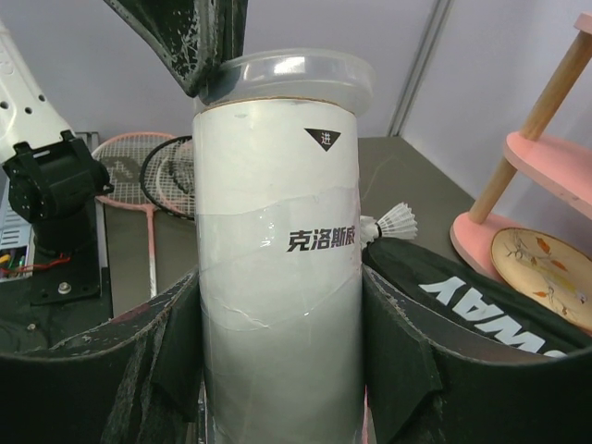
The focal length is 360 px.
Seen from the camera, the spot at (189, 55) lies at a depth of 10.0 cm.
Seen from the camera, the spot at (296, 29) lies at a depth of 70.0 cm.
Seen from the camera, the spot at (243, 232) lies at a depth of 9.8 cm.
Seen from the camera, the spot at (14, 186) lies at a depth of 37.1 cm.
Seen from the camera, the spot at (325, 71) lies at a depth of 9.7 cm.
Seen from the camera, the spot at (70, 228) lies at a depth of 43.3 cm.
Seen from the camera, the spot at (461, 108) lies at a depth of 80.3 cm.
